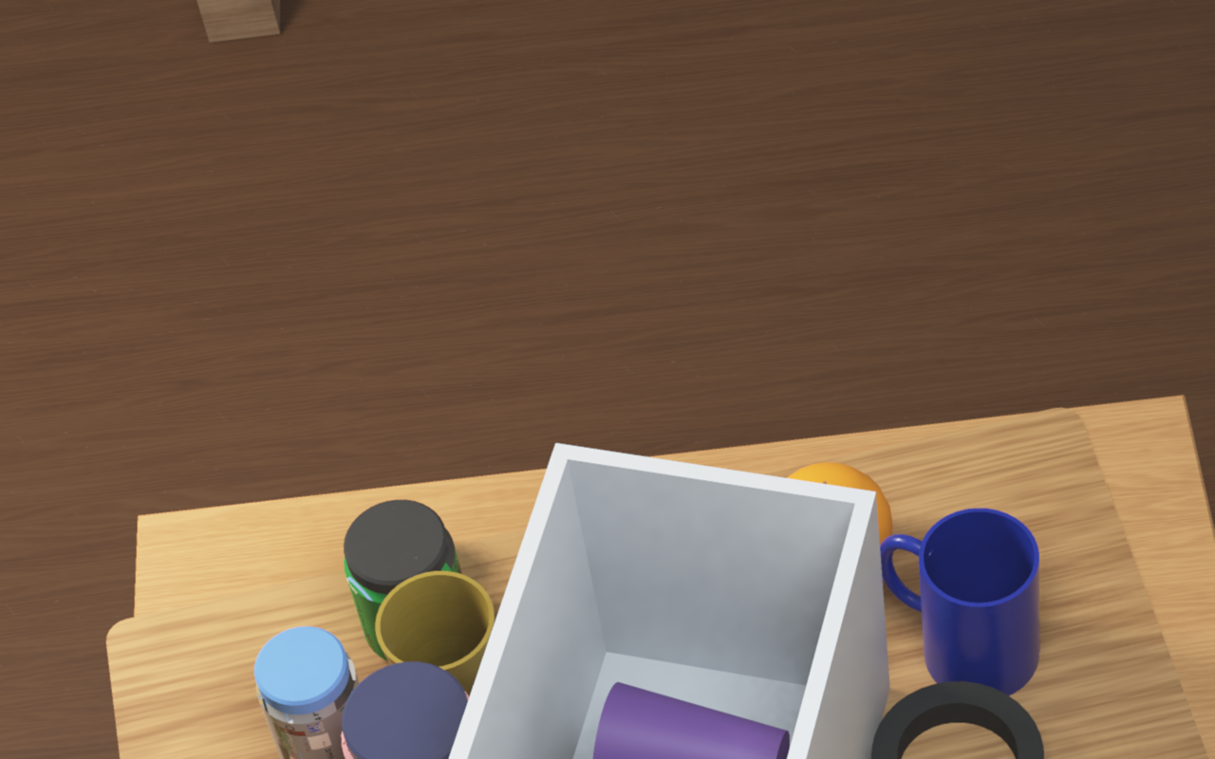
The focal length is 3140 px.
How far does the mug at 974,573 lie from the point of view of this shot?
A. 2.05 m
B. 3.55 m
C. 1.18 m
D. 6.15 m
A.
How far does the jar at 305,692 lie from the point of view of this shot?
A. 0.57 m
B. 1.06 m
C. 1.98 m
C.
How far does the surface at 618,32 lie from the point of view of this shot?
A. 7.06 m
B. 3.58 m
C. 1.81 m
B.
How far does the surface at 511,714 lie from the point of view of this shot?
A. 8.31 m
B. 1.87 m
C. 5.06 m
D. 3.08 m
B.
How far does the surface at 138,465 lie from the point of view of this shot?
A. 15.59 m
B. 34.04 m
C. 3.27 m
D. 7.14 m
C.
